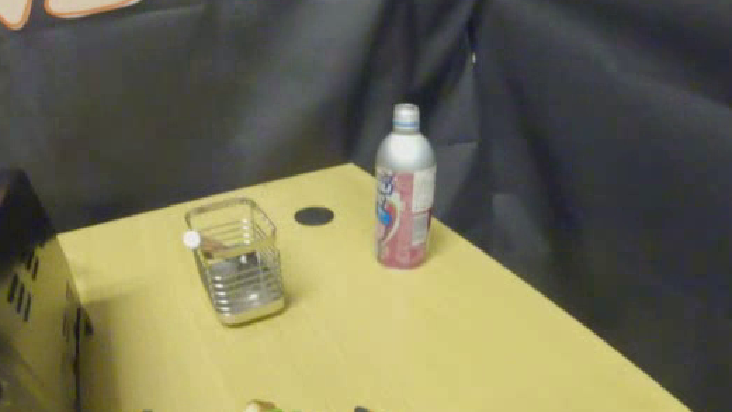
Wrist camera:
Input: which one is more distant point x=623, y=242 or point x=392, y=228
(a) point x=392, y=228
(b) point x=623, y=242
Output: (b) point x=623, y=242
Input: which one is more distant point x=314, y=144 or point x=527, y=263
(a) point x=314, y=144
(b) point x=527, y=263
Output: (b) point x=527, y=263
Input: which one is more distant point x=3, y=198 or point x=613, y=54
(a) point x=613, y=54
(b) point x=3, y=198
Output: (a) point x=613, y=54
